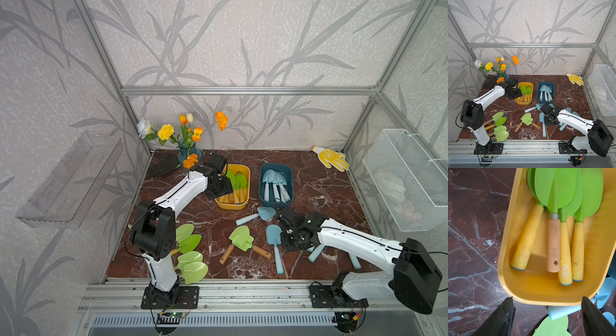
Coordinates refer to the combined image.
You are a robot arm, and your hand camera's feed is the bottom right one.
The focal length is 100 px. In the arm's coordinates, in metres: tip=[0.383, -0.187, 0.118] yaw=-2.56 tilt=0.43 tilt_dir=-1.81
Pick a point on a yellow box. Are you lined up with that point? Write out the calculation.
Yellow box: at (500, 256)
Spot straight below the gripper: (529, 263)
Gap right in the picture ~ -0.042 m
Gap up in the picture ~ 0.035 m
Picture right, in the arm's axes = (cos(yaw), sin(yaw)) = (cos(-2.56), sin(-2.56)) = (-0.836, -0.549)
Picture up, in the arm's axes = (-sin(yaw), cos(yaw)) = (0.549, -0.836)
Move = gap right * picture right + gap up * picture up = -0.042 * (-0.836, -0.549) + 0.035 * (0.549, -0.836) = (0.054, -0.006) m
New position = tip + move = (0.383, -0.187) + (0.054, -0.006) = (0.437, -0.193) m
Distance to move = sqrt(0.054**2 + (-0.006)**2) = 0.054 m
Lined up (within 0.02 m)? 0.054 >= 0.02, so no
